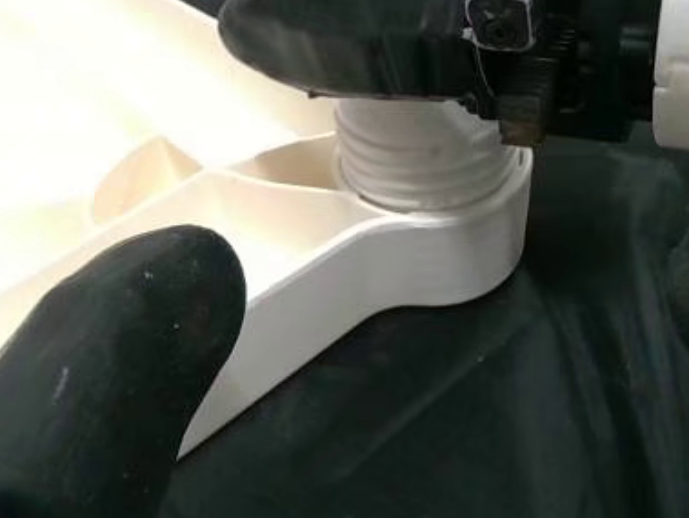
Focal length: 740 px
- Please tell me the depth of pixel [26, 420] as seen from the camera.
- approximately 2.4 in
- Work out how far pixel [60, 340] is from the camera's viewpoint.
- approximately 2.7 in
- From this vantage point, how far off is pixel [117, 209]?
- approximately 8.6 in
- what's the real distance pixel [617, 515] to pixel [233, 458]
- approximately 3.5 in
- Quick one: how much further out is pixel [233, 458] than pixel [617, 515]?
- approximately 1.0 in
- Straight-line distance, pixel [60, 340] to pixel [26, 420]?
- approximately 0.4 in
